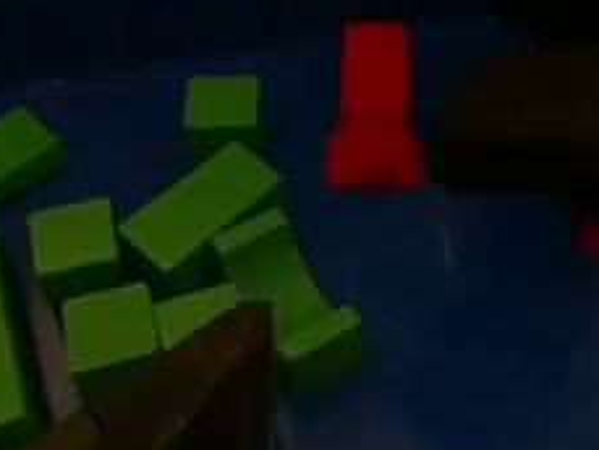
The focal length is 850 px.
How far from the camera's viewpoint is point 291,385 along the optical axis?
30.2cm

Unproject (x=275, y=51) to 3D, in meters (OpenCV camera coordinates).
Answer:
(-0.011, -0.087, 0.422)

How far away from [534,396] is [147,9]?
0.786 ft

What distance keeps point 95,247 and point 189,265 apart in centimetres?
3.4

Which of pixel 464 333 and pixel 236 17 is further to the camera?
pixel 236 17

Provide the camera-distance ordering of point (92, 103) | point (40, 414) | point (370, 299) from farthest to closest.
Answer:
point (92, 103), point (370, 299), point (40, 414)

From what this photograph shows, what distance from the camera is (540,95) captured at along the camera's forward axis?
0.768 feet

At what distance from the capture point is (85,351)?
287 millimetres

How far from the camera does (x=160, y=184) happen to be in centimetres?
37.2

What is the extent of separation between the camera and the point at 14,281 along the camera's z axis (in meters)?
0.326

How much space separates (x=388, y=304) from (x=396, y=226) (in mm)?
39

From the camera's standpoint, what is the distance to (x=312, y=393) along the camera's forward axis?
0.309 metres

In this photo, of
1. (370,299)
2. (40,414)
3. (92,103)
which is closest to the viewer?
(40,414)

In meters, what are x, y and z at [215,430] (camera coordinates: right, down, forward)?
(-0.008, 0.019, 0.082)

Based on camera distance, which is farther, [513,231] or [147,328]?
[513,231]

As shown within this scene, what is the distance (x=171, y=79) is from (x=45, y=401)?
0.575ft

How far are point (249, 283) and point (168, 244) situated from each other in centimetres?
3.3

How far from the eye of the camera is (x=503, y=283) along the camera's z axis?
33.8 cm

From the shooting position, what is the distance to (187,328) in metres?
0.293

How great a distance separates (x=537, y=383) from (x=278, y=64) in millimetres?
200

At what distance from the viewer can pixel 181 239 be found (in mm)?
313

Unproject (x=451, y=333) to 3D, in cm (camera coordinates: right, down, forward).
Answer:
(5.9, 4.2, 32.4)

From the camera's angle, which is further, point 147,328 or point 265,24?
point 265,24
